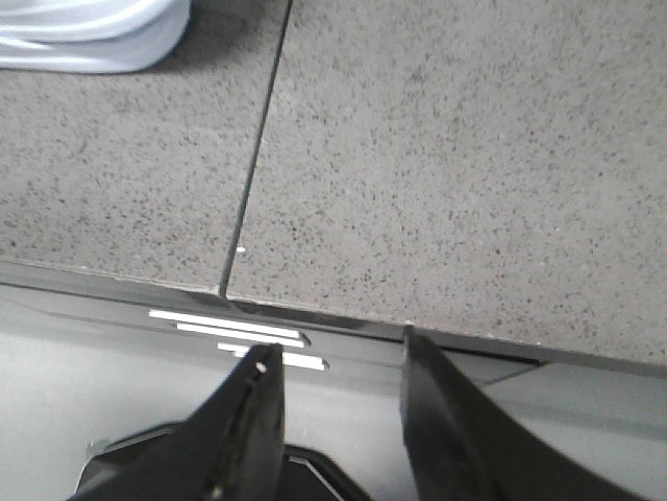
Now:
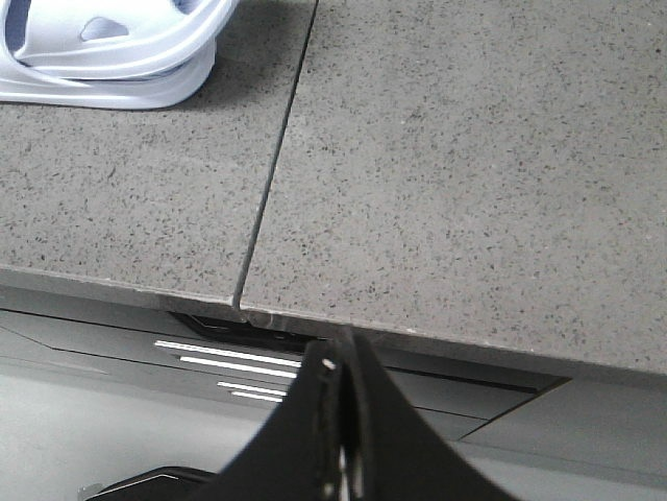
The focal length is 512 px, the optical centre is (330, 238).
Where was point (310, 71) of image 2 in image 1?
[297, 24]
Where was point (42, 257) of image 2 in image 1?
[12, 243]
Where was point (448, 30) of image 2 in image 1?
out of view
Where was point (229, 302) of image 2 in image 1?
[215, 292]
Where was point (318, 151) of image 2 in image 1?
[308, 121]
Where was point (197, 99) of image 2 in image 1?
[172, 60]
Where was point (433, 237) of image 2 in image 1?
[434, 219]
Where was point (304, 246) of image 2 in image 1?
[294, 230]
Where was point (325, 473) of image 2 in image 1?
on the gripper
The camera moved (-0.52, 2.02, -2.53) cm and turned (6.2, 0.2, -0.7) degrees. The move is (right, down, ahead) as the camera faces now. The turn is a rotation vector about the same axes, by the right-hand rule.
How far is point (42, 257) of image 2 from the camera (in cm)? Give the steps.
In image 1: (12, 243)
Lens distortion: small
Without the rotation = (12, 243) rotated by (-6.2, -0.2, 0.7) degrees = (7, 295)
Shift in y = 295 - 257 = 38 px
Pixels from centre = 295 - 238 = 57 px
Depth = (focal length * move down - pixels from centre * move ahead) / shift = (512 * 2.02 - 57 * (-2.53)) / 38 = (1034.24 - (-144.21)) / 38 = 1178.45 / 38 = 31.0 cm
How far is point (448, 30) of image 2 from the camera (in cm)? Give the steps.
In image 1: out of view, so can't triangulate
Depth by eye ~ 36.5 cm
